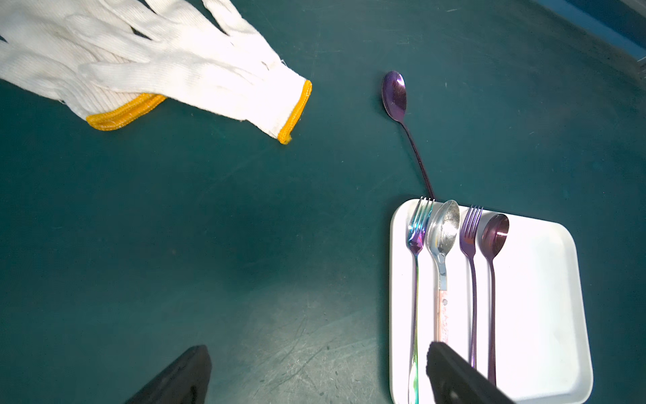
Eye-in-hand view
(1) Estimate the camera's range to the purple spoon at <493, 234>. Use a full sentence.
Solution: As far as I can tell, the purple spoon at <493, 234> is 10.9 in from the camera.
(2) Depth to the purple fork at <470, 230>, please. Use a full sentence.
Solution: As far as I can tell, the purple fork at <470, 230> is 11.1 in from the camera.
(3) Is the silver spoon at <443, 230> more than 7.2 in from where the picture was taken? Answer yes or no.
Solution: yes
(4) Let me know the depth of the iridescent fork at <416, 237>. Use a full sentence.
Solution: The distance from the camera to the iridescent fork at <416, 237> is 10.1 in.
